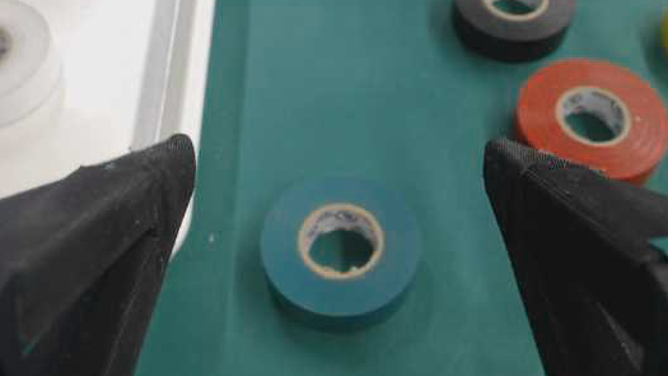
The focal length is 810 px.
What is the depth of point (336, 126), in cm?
41.4
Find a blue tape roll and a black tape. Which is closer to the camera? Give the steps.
Blue tape roll: at (332, 300), depth ≈ 33.7 cm
Black tape: at (527, 29), depth ≈ 42.9 cm
Compare the depths: 33.7 < 42.9
Closer to the camera: blue tape roll
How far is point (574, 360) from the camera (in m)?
0.126
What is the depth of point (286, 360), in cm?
34.1
